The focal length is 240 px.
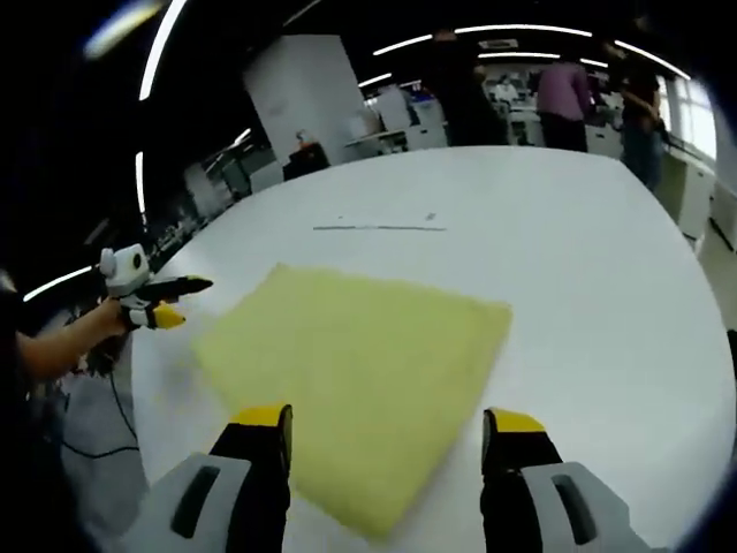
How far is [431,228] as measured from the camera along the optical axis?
0.341 metres

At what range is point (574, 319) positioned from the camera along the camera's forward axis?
165 millimetres

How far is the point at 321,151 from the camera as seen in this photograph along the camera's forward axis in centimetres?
240.0

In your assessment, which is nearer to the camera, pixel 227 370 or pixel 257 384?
pixel 257 384

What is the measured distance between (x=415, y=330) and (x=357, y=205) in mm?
380

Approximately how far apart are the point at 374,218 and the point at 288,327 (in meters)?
0.257

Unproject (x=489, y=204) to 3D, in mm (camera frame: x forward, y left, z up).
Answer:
(344, -175, 145)

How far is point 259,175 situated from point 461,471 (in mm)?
2036

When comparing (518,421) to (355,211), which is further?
(355,211)

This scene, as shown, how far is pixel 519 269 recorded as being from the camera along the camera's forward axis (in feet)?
0.755

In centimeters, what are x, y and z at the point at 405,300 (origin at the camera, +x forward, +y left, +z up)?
(24.7, -2.6, -0.5)

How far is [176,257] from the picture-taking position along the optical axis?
113.7 centimetres

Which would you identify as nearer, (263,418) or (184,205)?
(263,418)

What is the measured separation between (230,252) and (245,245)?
0.228ft

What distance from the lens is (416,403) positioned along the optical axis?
161 mm

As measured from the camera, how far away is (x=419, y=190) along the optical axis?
0.464 metres

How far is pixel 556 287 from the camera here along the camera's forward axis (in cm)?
19.5
